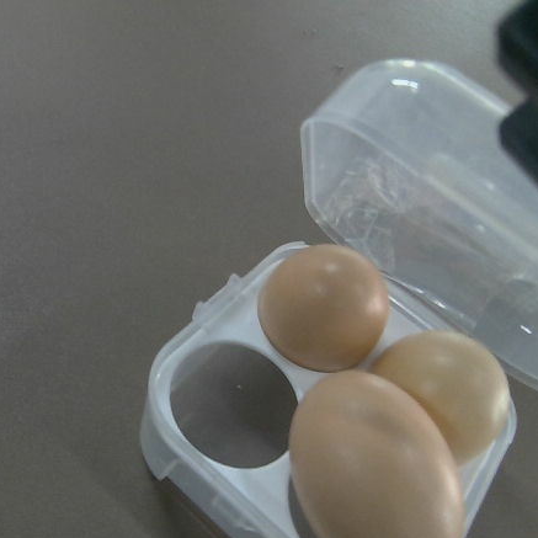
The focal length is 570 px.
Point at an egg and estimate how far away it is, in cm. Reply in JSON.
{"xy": [373, 468], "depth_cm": 14.0}
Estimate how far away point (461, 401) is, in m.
0.165
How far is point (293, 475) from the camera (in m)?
0.154
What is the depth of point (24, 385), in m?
0.197
